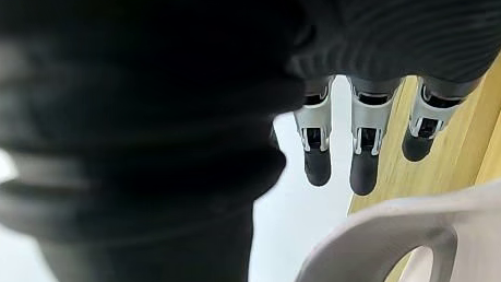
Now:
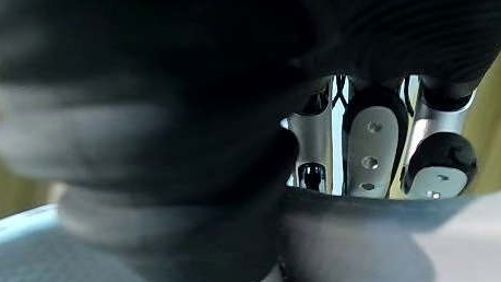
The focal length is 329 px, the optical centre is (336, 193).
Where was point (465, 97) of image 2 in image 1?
on the gripper
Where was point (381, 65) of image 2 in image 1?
on the gripper
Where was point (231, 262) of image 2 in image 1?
on the gripper
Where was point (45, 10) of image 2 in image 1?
on the gripper
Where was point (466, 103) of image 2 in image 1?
on the gripper
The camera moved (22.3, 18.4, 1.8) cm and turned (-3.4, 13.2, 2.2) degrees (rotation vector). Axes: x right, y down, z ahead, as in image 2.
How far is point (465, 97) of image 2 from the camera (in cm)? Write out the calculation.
In image 1: it moves with the camera, so can't triangulate
Depth ≈ 9.8 cm
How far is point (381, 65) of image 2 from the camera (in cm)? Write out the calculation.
In image 1: it moves with the camera, so can't triangulate
Depth ≈ 7.1 cm
